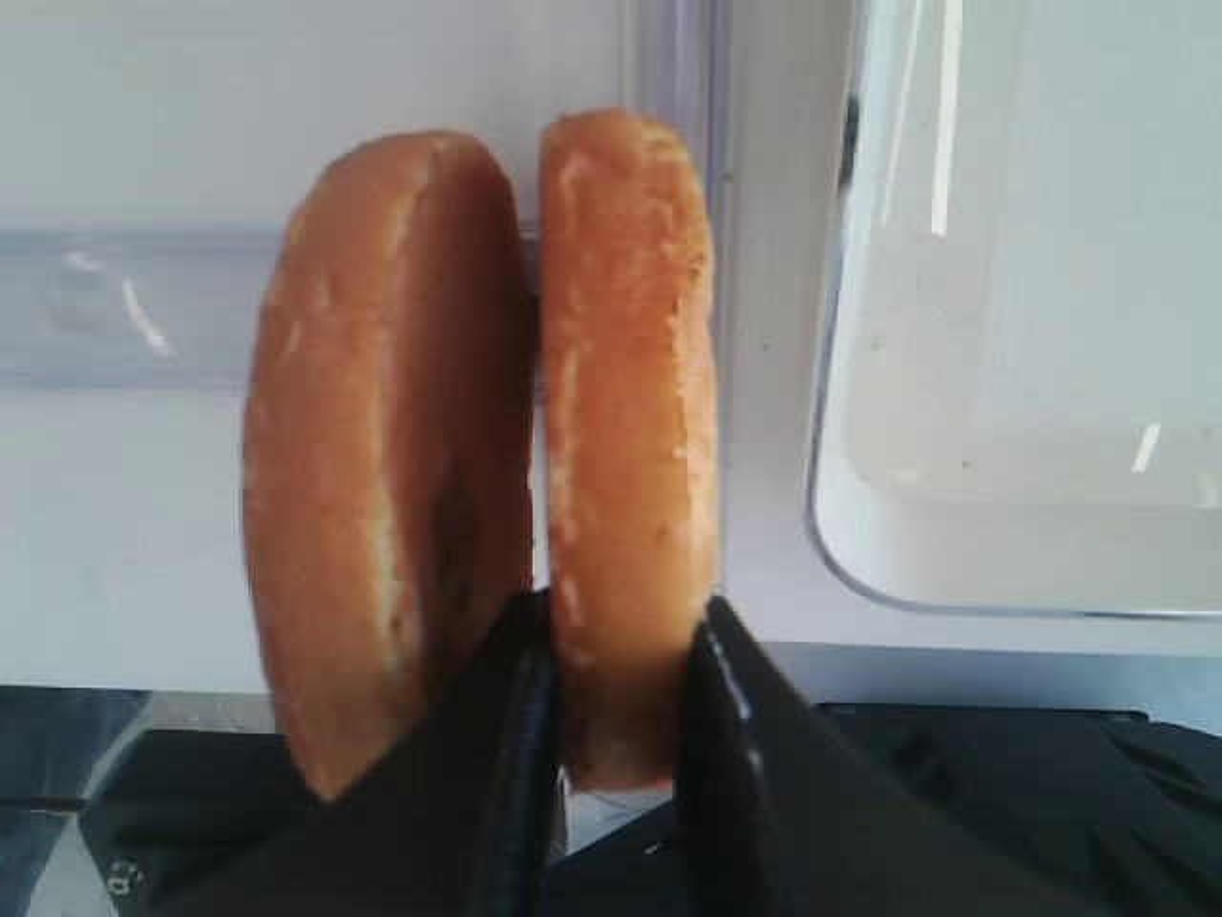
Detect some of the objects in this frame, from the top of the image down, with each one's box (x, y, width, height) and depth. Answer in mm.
1. clear plastic tray: [0, 0, 720, 388], 177 mm
2. clear plastic tray: [811, 0, 411, 619], 192 mm

